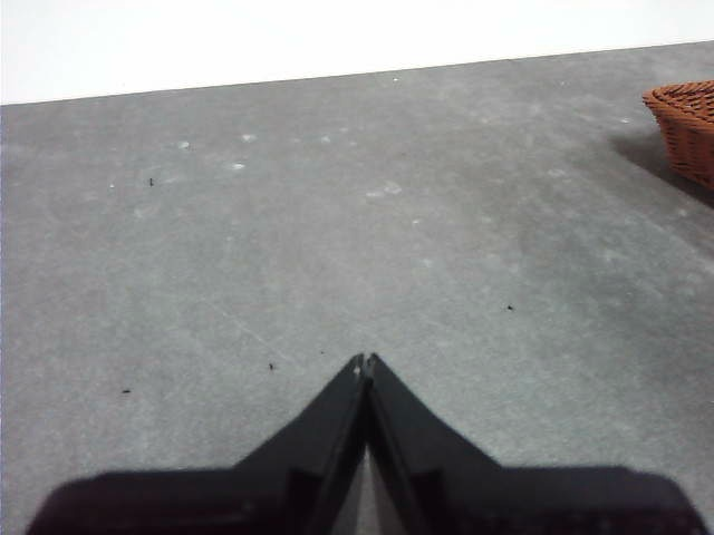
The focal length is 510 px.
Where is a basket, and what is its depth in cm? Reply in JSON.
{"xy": [686, 124], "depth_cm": 40.6}
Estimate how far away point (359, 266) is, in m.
0.346
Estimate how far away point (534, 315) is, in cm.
30.5
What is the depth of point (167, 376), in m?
0.268
